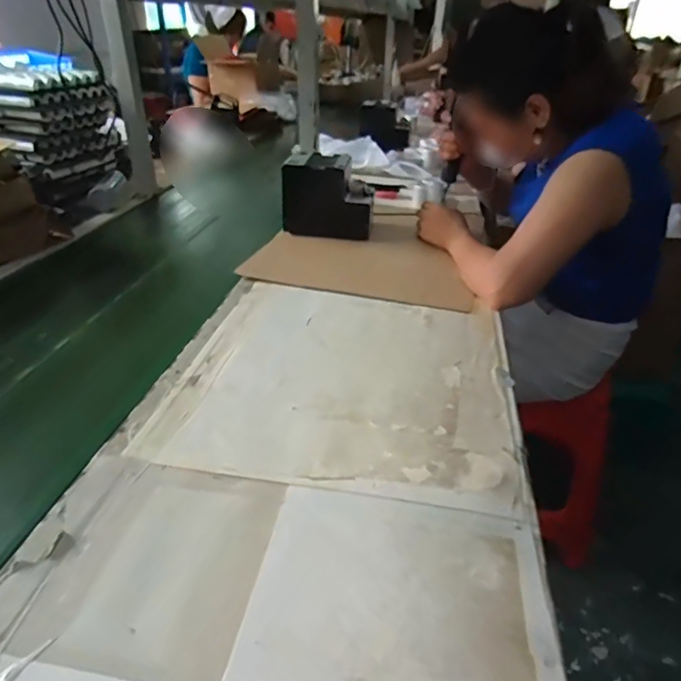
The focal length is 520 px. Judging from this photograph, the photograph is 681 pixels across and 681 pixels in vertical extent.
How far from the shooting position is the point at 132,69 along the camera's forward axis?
1.256 m

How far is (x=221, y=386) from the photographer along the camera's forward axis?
2.115 ft

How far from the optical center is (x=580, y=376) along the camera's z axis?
1.056 metres

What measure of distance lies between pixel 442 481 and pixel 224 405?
26.5 centimetres

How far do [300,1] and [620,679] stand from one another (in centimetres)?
156.1

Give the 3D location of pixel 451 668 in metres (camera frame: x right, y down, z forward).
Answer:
(0.079, 0.234, 0.372)

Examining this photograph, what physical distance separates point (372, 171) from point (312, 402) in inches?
44.99

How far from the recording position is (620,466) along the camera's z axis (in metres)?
1.494

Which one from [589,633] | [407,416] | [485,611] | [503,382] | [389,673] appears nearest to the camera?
[389,673]

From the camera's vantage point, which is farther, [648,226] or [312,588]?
[648,226]

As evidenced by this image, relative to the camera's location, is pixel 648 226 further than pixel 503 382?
Yes

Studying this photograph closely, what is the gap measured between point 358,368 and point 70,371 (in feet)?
2.222

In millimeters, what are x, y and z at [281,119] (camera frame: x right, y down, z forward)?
(-268, -1011, 2385)

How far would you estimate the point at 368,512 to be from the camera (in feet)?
1.600

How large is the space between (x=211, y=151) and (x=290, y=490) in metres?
1.711

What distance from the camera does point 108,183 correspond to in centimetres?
135.0

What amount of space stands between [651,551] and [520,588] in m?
1.253

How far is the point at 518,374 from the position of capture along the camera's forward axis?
3.565ft

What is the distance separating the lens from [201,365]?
2.287 feet

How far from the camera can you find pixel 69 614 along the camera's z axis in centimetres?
40.1

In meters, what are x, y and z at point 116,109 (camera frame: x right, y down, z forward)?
(-0.572, -0.590, 1.332)

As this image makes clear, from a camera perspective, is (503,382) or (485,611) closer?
(485,611)

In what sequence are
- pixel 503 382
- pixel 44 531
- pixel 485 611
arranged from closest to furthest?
pixel 485 611 < pixel 44 531 < pixel 503 382
